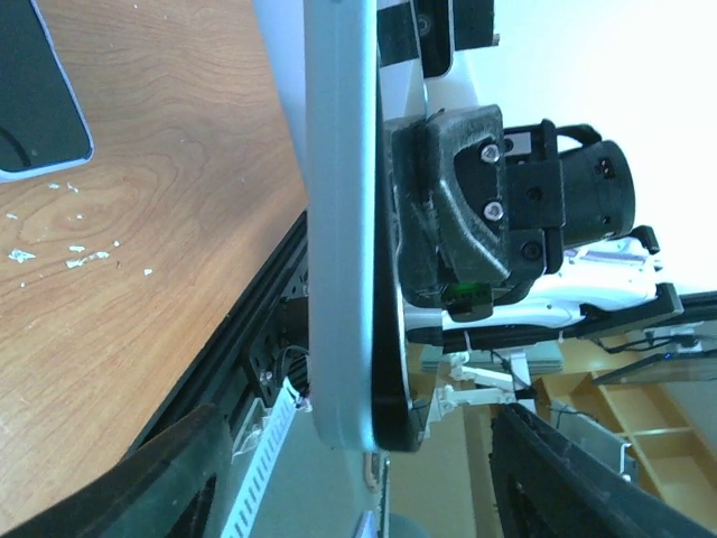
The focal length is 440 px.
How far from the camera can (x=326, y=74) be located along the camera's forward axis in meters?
0.069

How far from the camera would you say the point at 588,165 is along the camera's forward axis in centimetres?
23.3

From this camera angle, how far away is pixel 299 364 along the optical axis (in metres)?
0.500

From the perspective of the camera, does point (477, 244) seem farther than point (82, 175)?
No

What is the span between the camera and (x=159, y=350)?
0.990 ft

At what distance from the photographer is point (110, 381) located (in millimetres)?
255

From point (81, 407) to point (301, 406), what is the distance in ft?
1.051

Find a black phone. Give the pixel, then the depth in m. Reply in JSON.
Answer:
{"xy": [394, 382], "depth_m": 0.081}

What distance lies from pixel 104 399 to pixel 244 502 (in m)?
0.173

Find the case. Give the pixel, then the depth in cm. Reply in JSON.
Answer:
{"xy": [342, 224], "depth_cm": 7.4}

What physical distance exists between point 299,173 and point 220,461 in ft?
2.143

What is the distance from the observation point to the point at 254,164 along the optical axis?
1.716ft

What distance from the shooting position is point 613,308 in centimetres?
43.0

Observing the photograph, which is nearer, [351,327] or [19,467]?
[351,327]

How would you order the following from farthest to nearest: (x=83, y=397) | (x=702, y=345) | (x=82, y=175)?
(x=702, y=345) → (x=82, y=175) → (x=83, y=397)

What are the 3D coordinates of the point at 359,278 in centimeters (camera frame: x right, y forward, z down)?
(0.1, 7.5, 0.1)

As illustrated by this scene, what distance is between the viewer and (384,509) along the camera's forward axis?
869 millimetres

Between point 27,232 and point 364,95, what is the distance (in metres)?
0.224

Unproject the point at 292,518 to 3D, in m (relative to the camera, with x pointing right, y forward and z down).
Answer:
(-0.065, 0.458, 0.261)
